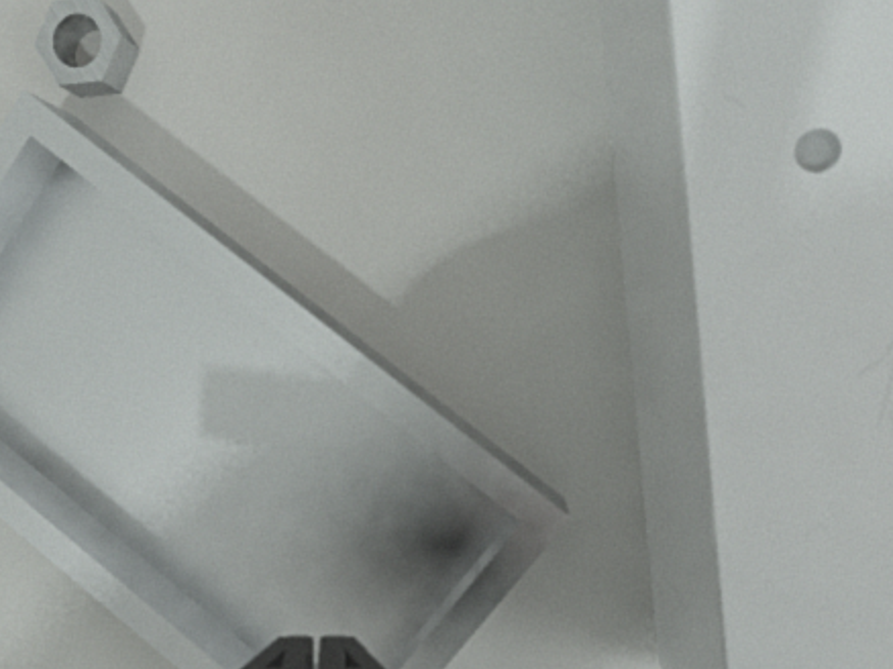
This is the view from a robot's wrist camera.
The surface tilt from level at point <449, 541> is 0°.
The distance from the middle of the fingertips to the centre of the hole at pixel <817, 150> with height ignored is 4 inches.
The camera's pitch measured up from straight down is 4°.
